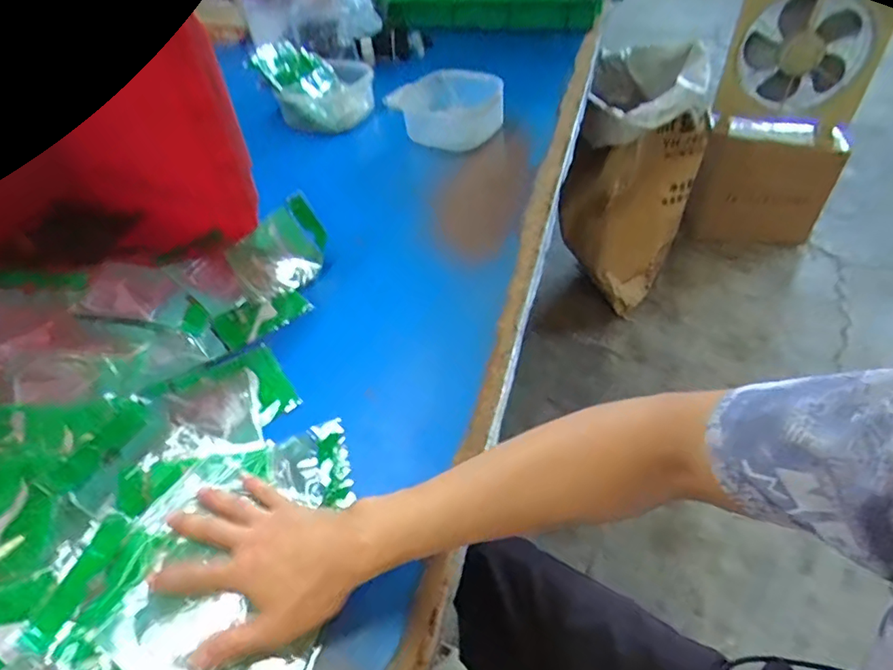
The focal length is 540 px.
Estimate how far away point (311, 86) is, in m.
1.011
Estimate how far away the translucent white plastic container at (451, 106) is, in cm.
104.0
